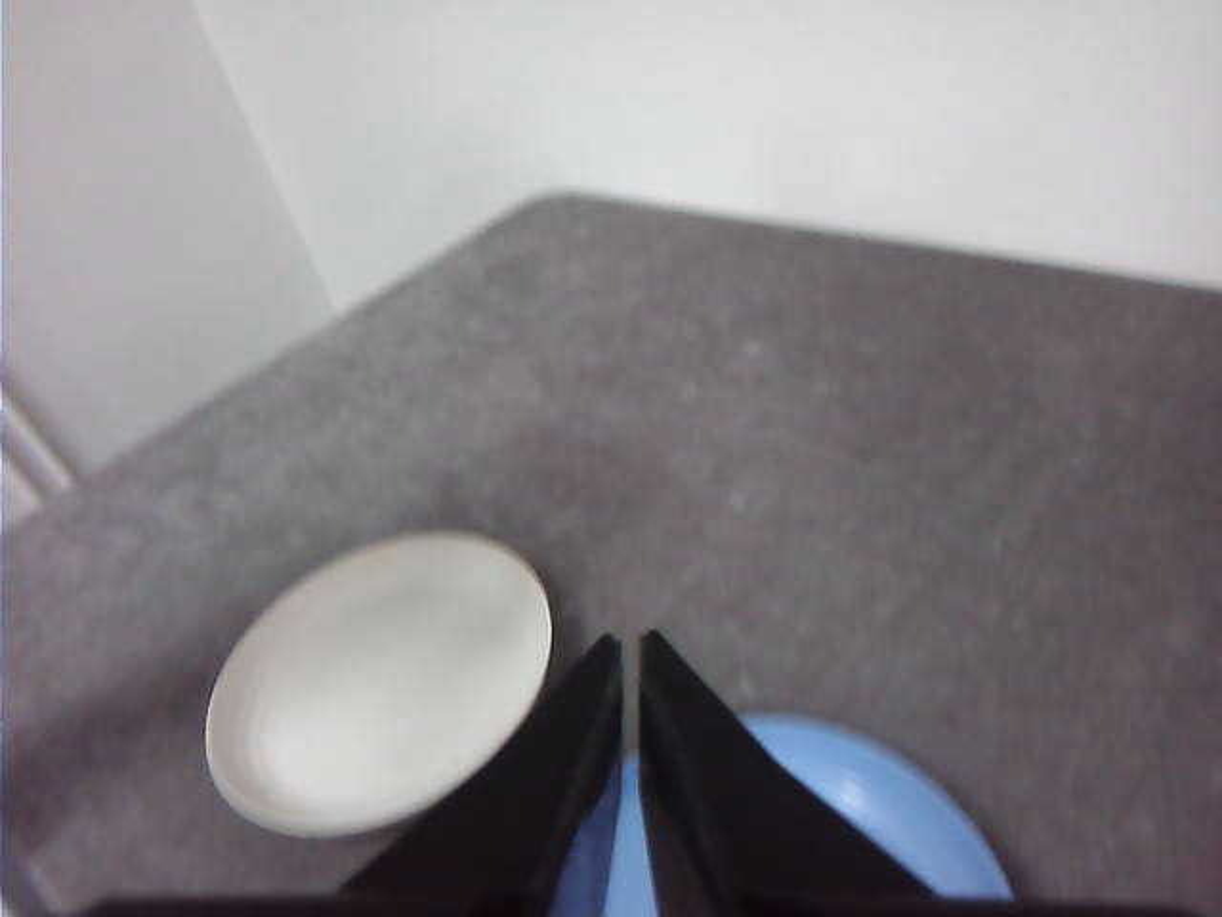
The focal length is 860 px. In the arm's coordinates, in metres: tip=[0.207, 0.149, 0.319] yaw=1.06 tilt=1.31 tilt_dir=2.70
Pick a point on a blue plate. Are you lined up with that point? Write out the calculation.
Blue plate: at (881, 791)
Where the gripper would land if it went straight down: below the image
Error right in the image: about 0.054 m
Error up in the image: about 0.141 m
Image right, in the arm's axes = (cos(yaw), sin(yaw)) = (cos(1.06), sin(1.06)) = (0.489, 0.872)
Image up, in the arm's axes = (-sin(yaw), cos(yaw)) = (-0.872, 0.489)
Move = error right * image right + error up * image up = 0.054 * (0.489, 0.872) + 0.141 * (-0.872, 0.489) = (-0.097, 0.116) m
Target = tip + move = (0.207, 0.149) + (-0.097, 0.116) = (0.110, 0.265) m
Length of the move = sqrt((-0.097)^2 + 0.116^2) = 0.151 m
Lined up (within 0.02 m)? 0.151 >= 0.02, so no
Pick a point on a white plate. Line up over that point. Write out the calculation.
White plate: at (396, 667)
Where the gripper would land if it went straight down: below the image
Error right in the image: about -0.203 m
Error up in the image: about 0.256 m
Image right, in the arm's axes = (cos(yaw), sin(yaw)) = (cos(1.06), sin(1.06)) = (0.489, 0.872)
Image up, in the arm's axes = (-sin(yaw), cos(yaw)) = (-0.872, 0.489)
Move = error right * image right + error up * image up = -0.203 * (0.489, 0.872) + 0.256 * (-0.872, 0.489) = (-0.322, -0.052) m
Target = tip + move = (0.207, 0.149) + (-0.322, -0.052) = (-0.115, 0.097) m
Length of the move = sqrt((-0.322)^2 + (-0.052)^2) = 0.326 m
Already lined up (within 0.02 m)? 0.326 >= 0.02, so no
